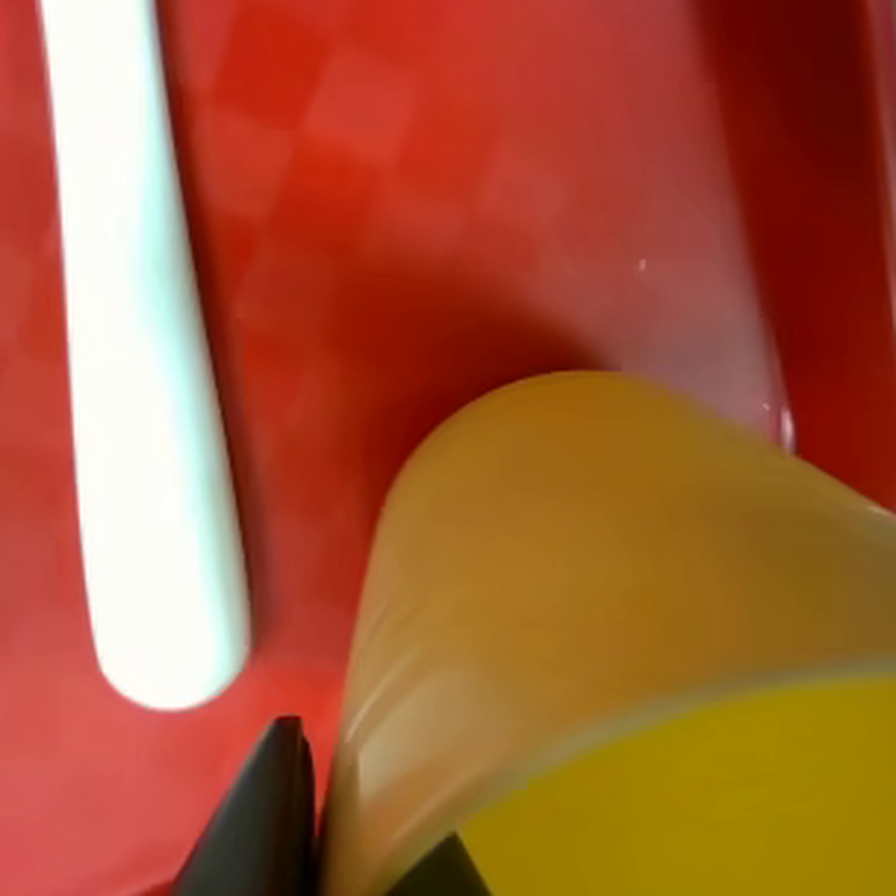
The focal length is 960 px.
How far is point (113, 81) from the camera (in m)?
0.11
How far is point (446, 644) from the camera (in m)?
0.08
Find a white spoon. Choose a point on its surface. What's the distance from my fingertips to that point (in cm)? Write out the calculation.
Where the fingertips would meet: pixel (331, 765), depth ≈ 9.5 cm
White spoon: pixel (166, 573), depth ≈ 13.1 cm
Forward = object depth − fingertip depth = 13.1 − 9.5 = 3.6 cm
Right of the fingertips ≈ -2.3 cm
Down from the fingertips ≈ -1.4 cm
Straight-line distance = √(forward² + right² + down²) = √(3.6² + (-2.3)² + (-1.4)²) = 4.5 cm
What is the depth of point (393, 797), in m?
0.07
